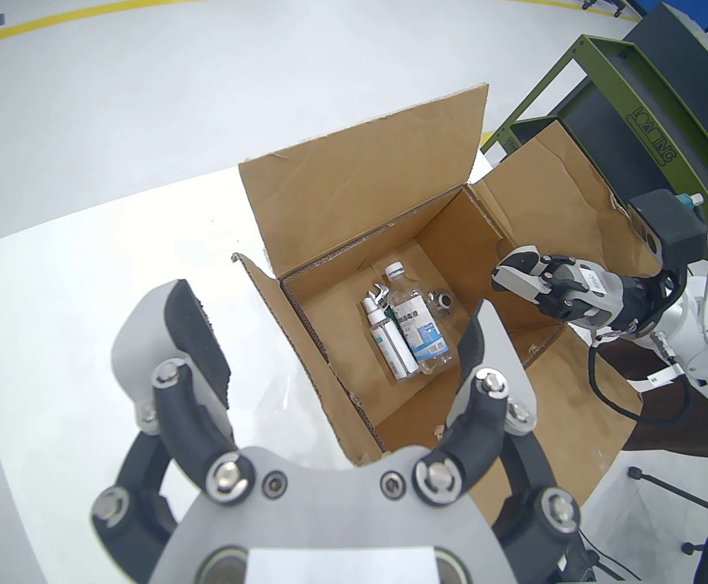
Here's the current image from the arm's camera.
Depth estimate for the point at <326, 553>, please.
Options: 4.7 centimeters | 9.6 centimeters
4.7 centimeters
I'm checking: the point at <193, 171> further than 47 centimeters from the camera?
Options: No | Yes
Yes
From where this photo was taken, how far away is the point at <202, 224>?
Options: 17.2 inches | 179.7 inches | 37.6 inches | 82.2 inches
17.2 inches
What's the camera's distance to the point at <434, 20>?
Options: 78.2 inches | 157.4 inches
78.2 inches
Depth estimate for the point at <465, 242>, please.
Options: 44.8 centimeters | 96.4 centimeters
44.8 centimeters
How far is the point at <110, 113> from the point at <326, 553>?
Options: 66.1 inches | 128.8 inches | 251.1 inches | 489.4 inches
66.1 inches
